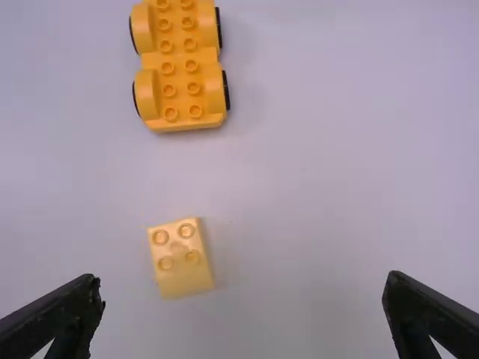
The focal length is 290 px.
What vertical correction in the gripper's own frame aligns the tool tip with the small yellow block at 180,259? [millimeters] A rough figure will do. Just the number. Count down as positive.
45
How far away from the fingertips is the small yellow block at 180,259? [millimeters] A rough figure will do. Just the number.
88
